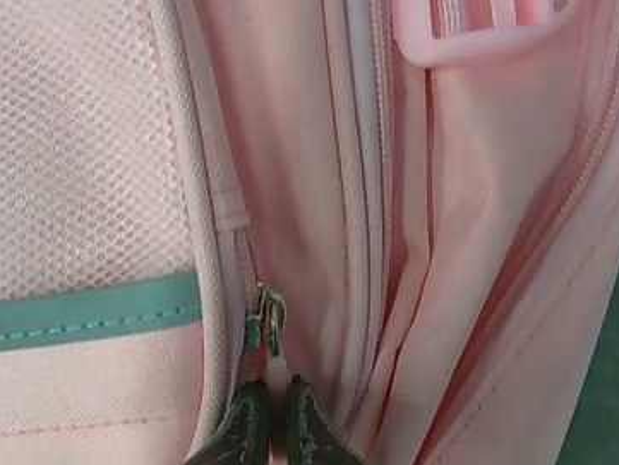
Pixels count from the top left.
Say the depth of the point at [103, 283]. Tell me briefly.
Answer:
It's 13.3 centimetres away.
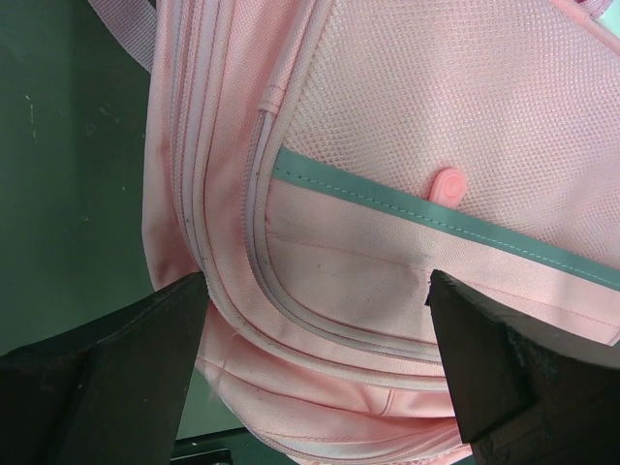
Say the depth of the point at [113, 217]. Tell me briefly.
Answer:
It's 19.2 centimetres away.
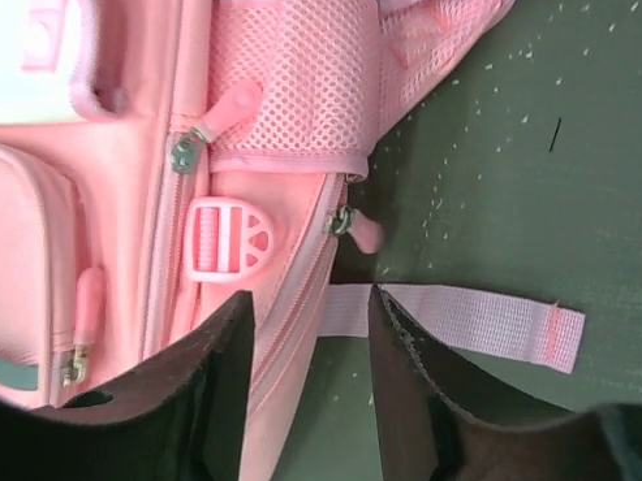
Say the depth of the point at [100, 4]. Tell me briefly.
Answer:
It's 19.4 centimetres away.
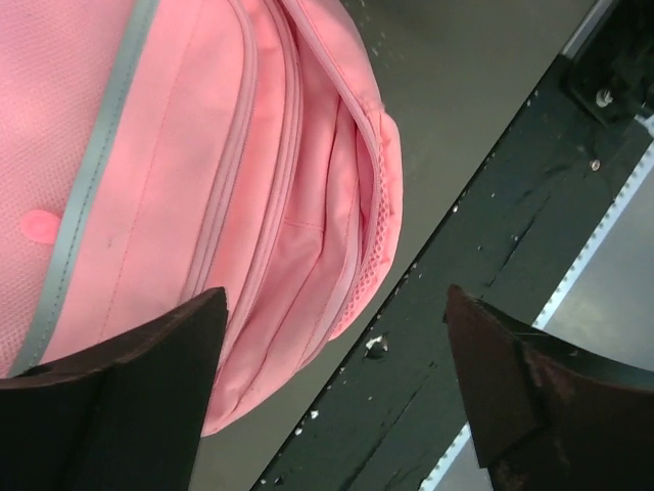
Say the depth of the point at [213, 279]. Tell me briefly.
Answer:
It's 19.7 centimetres away.
